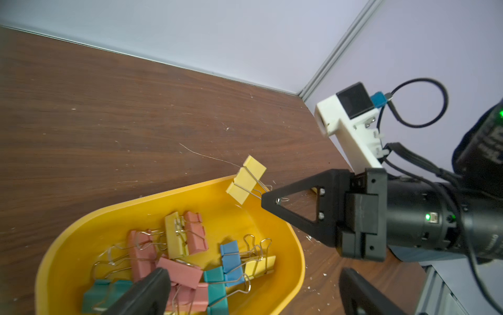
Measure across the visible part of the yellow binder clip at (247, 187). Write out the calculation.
True size ≈ 5.3 cm
Opposite edges: (237, 201), (264, 166)
Size in the image = √((264 − 237)² + (201 − 166)²) = 44 px
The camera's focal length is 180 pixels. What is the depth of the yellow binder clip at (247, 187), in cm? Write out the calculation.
Depth = focal length × true size ÷ size in the image = 180 × 5.3 ÷ 44 = 21.7 cm
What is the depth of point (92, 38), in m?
0.355
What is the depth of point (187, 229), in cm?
23.8
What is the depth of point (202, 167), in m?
0.324
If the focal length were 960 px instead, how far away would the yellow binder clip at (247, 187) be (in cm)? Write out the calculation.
Depth = focal length × true size ÷ size in the image = 960 × 5.3 ÷ 44 = 115.6 cm
